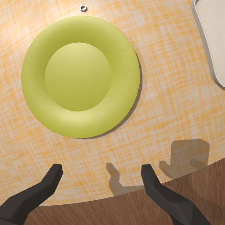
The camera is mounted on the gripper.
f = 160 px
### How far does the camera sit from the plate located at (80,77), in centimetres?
Depth: 23.1cm.

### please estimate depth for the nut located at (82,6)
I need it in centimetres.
It's about 20.8cm away.

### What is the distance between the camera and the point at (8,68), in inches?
9.3in, roughly.

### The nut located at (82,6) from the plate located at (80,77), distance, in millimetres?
116mm or so.

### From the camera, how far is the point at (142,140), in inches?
Its depth is about 9.9in.

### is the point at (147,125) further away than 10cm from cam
Yes.

